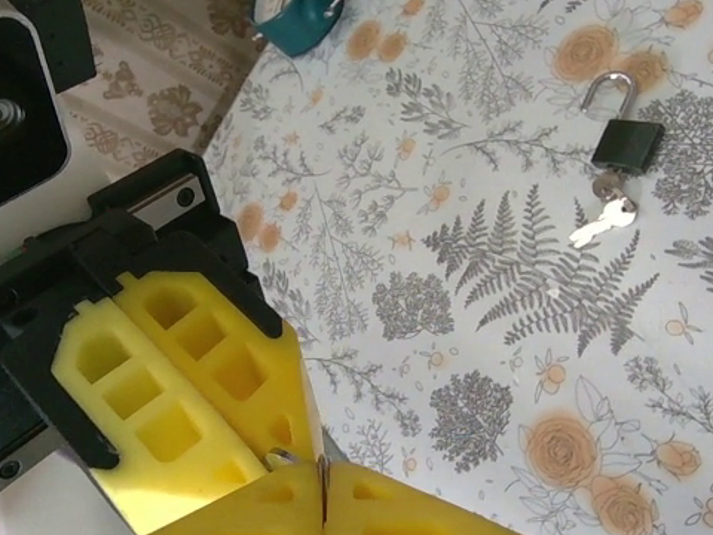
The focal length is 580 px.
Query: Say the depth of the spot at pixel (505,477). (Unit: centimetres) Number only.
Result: 34.9
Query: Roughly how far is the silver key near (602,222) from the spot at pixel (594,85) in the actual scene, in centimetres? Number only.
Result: 8.8
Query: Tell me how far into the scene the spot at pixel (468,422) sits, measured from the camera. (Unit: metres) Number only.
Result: 0.372
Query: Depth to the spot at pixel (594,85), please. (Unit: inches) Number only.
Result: 14.6
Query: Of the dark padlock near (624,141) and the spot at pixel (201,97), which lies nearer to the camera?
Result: dark padlock near (624,141)
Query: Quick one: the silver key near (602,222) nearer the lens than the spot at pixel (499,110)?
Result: yep
